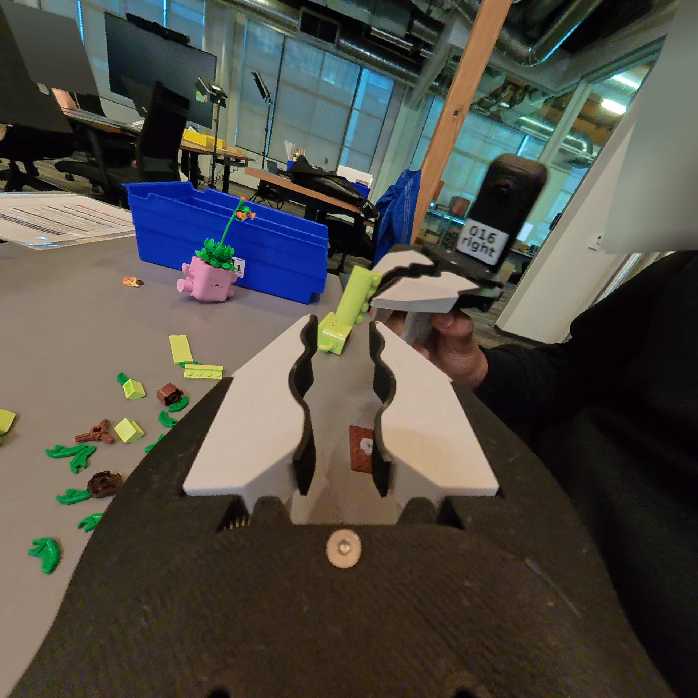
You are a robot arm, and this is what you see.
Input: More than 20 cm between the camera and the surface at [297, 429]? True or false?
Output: false
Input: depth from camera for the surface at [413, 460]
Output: It's 6.9 cm away.
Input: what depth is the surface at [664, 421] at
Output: Approximately 22.6 cm.
